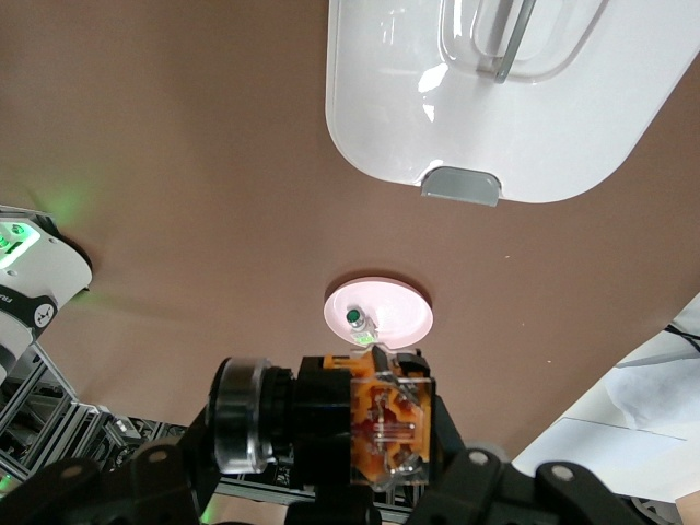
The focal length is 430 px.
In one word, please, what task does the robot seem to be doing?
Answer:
Picking
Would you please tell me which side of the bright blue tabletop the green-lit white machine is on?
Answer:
The left, but the tabletop is brown.
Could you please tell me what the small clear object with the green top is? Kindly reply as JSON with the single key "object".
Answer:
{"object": "small bottle"}
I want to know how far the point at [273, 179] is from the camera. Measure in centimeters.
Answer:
55.8
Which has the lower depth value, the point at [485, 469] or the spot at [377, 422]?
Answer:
point at [485, 469]
